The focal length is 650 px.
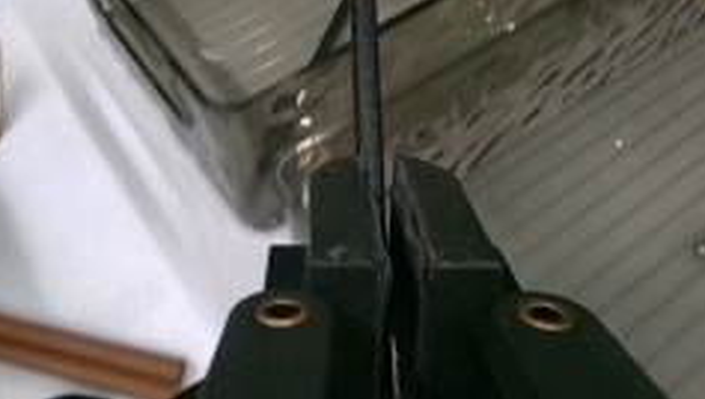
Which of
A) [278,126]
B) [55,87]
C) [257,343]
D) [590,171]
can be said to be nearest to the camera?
[257,343]

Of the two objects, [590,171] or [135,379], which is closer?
[135,379]

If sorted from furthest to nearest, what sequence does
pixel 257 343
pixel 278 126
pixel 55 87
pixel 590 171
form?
pixel 55 87 → pixel 590 171 → pixel 278 126 → pixel 257 343

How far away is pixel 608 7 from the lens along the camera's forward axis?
22.8 centimetres

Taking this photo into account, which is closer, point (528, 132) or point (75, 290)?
point (75, 290)

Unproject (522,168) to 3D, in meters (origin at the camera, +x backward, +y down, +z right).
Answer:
(-0.260, -0.013, 0.066)

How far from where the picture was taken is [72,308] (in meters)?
0.233

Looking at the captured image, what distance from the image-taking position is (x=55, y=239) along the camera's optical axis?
24.8 centimetres

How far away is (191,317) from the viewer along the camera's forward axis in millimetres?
231

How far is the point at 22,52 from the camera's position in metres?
0.301

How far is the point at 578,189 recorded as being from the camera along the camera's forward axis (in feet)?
0.836

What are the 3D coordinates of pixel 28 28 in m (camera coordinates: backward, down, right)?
(-0.309, -0.086, -0.163)

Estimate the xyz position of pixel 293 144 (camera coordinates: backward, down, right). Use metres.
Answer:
(-0.209, -0.018, -0.020)

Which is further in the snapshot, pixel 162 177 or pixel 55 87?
pixel 55 87

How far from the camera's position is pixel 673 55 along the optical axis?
0.290m

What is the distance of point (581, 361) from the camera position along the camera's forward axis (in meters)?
0.064

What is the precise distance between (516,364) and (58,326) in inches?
8.16

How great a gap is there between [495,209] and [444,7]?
82mm

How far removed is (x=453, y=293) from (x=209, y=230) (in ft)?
0.616

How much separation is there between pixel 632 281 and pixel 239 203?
0.464ft

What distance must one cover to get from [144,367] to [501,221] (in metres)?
0.138

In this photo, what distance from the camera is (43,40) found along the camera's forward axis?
12.00 inches

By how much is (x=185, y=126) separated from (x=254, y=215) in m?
0.042
